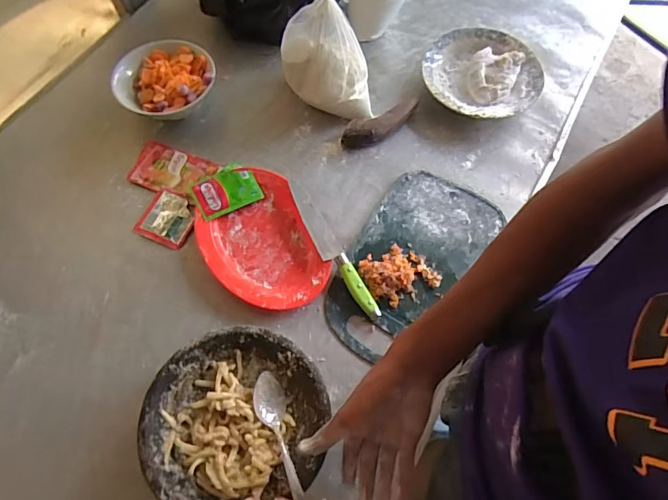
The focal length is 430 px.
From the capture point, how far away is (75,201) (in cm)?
62.8

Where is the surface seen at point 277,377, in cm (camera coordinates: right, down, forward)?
(-6.7, 15.1, 51.3)

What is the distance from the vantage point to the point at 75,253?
1.964 ft

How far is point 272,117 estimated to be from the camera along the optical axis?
0.725m

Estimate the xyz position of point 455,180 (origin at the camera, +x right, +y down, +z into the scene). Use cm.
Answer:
(19.1, -10.9, 68.6)

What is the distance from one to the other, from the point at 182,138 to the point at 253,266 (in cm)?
25.0

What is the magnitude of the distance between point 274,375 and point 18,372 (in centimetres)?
32.0

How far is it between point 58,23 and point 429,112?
639mm

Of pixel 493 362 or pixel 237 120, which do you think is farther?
pixel 237 120

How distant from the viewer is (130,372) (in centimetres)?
54.0

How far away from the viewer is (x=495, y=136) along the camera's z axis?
72.8 cm

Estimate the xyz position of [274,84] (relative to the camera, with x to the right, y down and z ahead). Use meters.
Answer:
(-0.104, -0.290, 0.760)

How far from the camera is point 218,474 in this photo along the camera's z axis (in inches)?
17.66

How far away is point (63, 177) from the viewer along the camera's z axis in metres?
0.635

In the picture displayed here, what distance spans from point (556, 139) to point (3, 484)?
897mm

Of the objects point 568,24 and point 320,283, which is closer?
point 320,283

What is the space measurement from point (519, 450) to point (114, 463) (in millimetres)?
440

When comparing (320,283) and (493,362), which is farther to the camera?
(320,283)

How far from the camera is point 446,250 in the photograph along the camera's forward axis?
633mm

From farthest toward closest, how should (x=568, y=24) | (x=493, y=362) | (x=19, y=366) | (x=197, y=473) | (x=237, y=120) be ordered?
(x=568, y=24), (x=237, y=120), (x=19, y=366), (x=197, y=473), (x=493, y=362)

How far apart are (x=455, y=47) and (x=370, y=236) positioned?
1.335ft

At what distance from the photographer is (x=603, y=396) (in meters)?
0.267

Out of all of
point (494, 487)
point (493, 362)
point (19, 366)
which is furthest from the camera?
point (19, 366)
